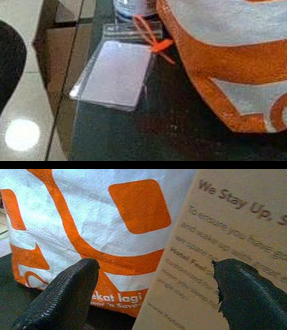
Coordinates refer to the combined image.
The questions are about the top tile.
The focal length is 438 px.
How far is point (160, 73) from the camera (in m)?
0.393
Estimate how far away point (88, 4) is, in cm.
47.9
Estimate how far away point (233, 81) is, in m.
0.310
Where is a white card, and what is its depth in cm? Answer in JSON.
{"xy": [116, 76], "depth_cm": 39.5}
